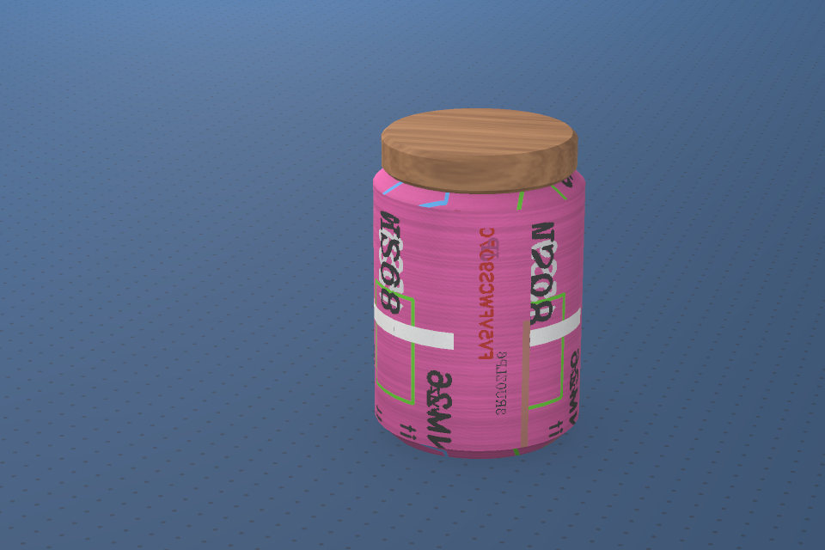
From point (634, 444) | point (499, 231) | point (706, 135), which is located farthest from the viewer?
point (706, 135)

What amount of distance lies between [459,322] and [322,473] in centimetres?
7.9

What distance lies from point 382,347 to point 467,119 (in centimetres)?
9.6

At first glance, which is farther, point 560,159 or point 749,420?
point 749,420

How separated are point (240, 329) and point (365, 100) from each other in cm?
44.1

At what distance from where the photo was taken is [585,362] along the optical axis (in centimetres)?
87.9

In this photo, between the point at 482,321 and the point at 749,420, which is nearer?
the point at 482,321

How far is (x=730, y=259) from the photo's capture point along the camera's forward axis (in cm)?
101.4

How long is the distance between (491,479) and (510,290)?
0.240 ft

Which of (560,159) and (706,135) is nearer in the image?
(560,159)

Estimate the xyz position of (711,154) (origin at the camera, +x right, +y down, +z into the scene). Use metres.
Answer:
(0.180, -0.072, 1.204)

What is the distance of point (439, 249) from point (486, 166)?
3.7 cm

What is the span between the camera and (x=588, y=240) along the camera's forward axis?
41.11 inches

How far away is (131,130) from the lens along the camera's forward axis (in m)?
1.259

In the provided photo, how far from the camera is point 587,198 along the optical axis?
1115 mm

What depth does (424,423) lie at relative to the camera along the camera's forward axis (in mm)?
776

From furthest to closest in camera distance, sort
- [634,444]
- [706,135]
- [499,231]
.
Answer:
[706,135]
[634,444]
[499,231]

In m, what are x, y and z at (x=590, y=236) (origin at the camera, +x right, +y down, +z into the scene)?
(0.093, -0.020, 1.050)

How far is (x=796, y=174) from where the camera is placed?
116.3 cm

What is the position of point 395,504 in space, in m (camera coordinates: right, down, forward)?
(-0.006, 0.085, 0.742)

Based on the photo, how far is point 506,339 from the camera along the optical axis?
2.491 ft

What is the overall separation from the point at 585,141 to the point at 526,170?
1.622 ft

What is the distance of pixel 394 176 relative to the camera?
76.0 cm
